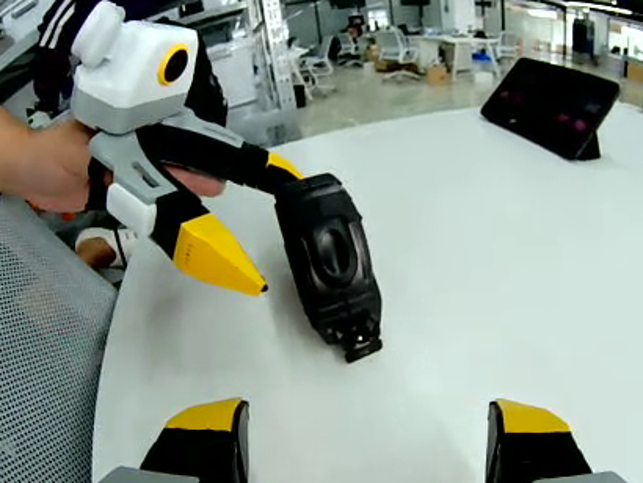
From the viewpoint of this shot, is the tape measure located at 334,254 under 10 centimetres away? no
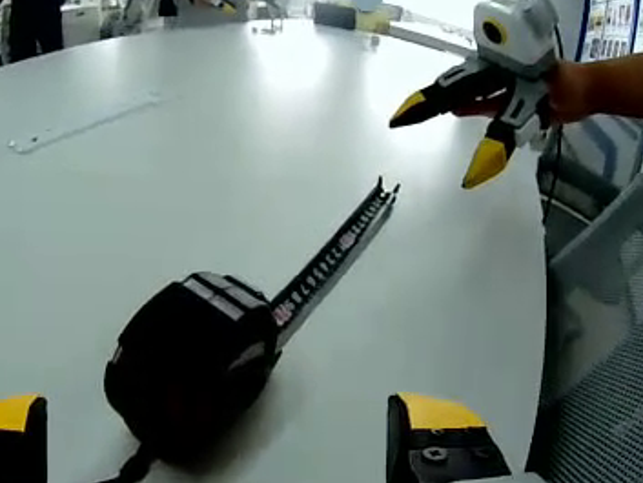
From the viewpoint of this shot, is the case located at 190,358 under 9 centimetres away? no
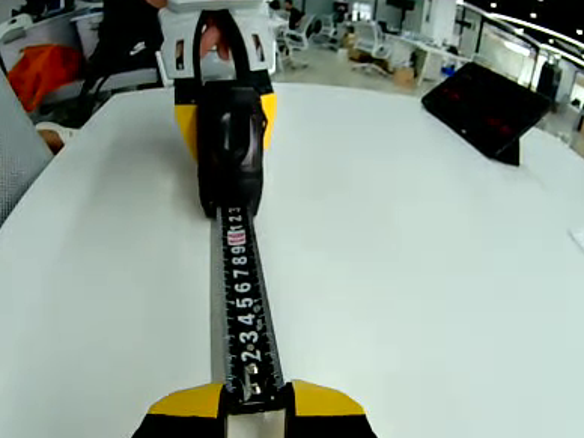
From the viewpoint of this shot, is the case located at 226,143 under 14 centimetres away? no
